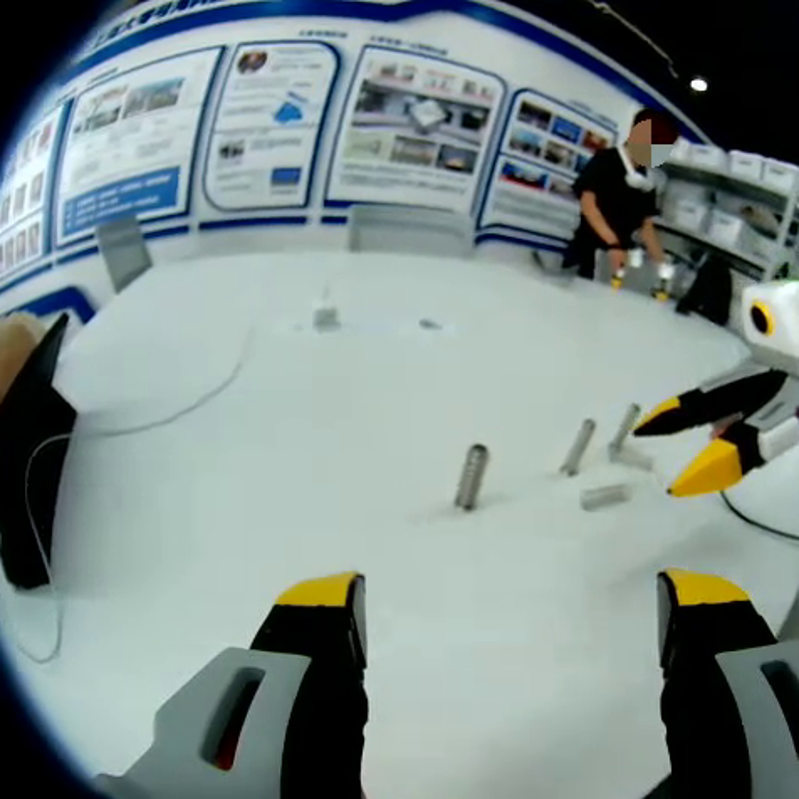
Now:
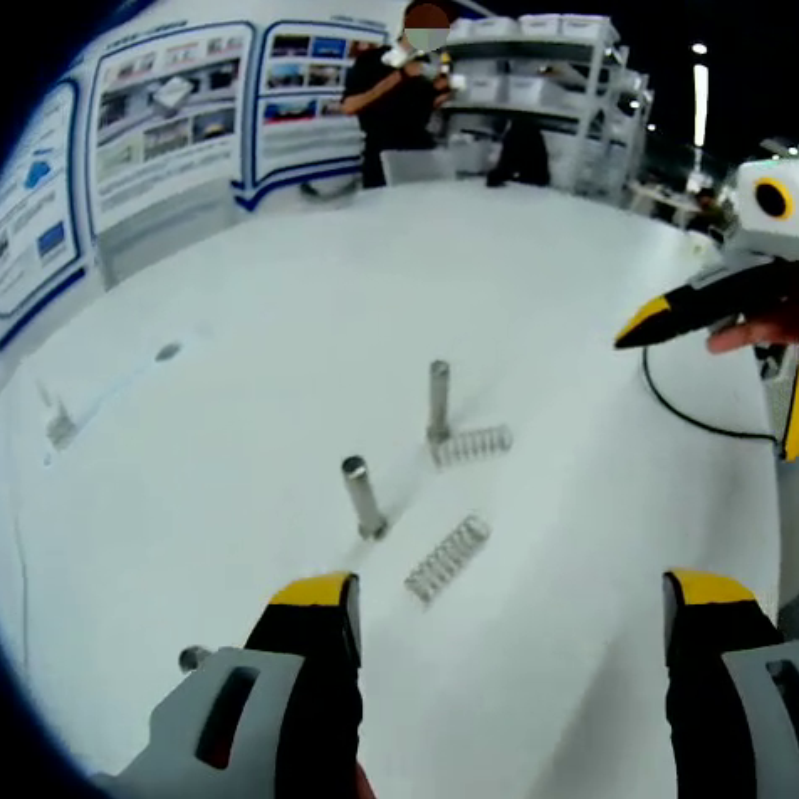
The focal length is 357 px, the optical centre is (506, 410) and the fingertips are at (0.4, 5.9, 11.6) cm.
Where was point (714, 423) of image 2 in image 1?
[772, 525]
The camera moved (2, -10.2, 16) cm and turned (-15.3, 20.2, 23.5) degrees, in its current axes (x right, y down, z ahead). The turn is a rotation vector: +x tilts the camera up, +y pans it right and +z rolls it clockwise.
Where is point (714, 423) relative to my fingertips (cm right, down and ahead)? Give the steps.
Match in image 1: (772, 525)
Lens distortion: too large to triangulate
Depth by eye ≈ 29.1 cm
Right of the camera ≈ 19.3 cm
Down from the camera ≈ 1.2 cm
Offset = (right, down, depth) − fingertips = (19.3, 1.2, 29.1) − (0.4, 5.9, 11.6) = (18.9, -4.7, 17.5) cm
Between the fingers? no
